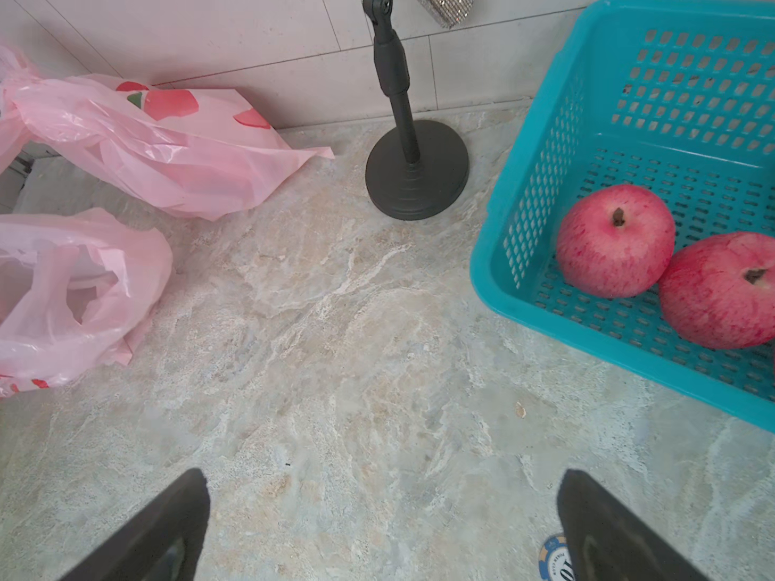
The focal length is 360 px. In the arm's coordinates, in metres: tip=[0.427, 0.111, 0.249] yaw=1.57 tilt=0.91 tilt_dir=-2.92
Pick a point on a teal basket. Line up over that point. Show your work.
Teal basket: at (712, 103)
Spot straight below the gripper: (458, 456)
Offset right in the image ≈ 0.230 m
Offset up in the image ≈ 0.253 m
Image right, in the arm's axes = (cos(yaw), sin(yaw)) = (cos(1.57), sin(1.57)) = (0.001, 1.000)
Image up, in the arm's axes = (-sin(yaw), cos(yaw)) = (-1.000, 0.001)
Move = offset right × image right + offset up × image up = 0.230 × (0.001, 1.000) + 0.253 × (-1.000, 0.001) = (-0.253, 0.230) m
Goal = tip + move = (0.427, 0.111) + (-0.253, 0.230) = (0.174, 0.341) m
Distance to move = √((-0.253)² + 0.230²) = 0.342 m
Lined up before the move (within 0.02 m)? 0.342 ≥ 0.02, so no
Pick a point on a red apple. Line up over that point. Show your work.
Red apple: at (616, 236)
Spot straight below the gripper: (458, 456)
Offset right in the image ≈ 0.127 m
Offset up in the image ≈ 0.137 m
Image right, in the arm's axes = (cos(yaw), sin(yaw)) = (cos(1.57), sin(1.57)) = (0.001, 1.000)
Image up, in the arm's axes = (-sin(yaw), cos(yaw)) = (-1.000, 0.001)
Move = offset right × image right + offset up × image up = 0.127 × (0.001, 1.000) + 0.137 × (-1.000, 0.001) = (-0.137, 0.127) m
Goal = tip + move = (0.427, 0.111) + (-0.137, 0.127) = (0.290, 0.238) m
Distance to move = √((-0.137)² + 0.127²) = 0.187 m
Lined up before the move (within 0.02 m)? 0.187 ≥ 0.02, so no
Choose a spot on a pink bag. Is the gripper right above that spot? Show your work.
Pink bag: at (187, 149)
Spot straight below the gripper: (458, 456)
Offset right in the image ≈ -0.227 m
Offset up in the image ≈ 0.246 m
Image right, in the arm's axes = (cos(yaw), sin(yaw)) = (cos(1.57), sin(1.57)) = (0.001, 1.000)
Image up, in the arm's axes = (-sin(yaw), cos(yaw)) = (-1.000, 0.001)
Move = offset right × image right + offset up × image up = -0.227 × (0.001, 1.000) + 0.246 × (-1.000, 0.001) = (-0.246, -0.227) m
Goal = tip + move = (0.427, 0.111) + (-0.246, -0.227) = (0.181, -0.116) m
Distance to move = √((-0.246)² + (-0.227)²) = 0.335 m
Lined up (within 0.02 m)? 0.335 ≥ 0.02, so no
